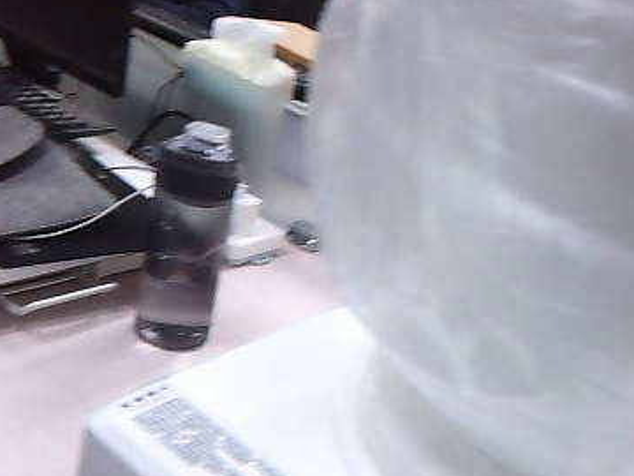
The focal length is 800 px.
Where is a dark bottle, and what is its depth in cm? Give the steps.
Location: (196, 184)
Edge pixels: (171, 349), (204, 124)
Apparent span = sqrt((204 - 171)^2 + (349 - 124)^2) = 227 px
Real span ≈ 21.2 cm
Distance from the camera = focal length * real span / apparent span = 800 * 21.2 / 227 = 74.7 cm
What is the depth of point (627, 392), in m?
0.23
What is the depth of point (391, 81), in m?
0.25
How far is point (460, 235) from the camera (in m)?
0.23
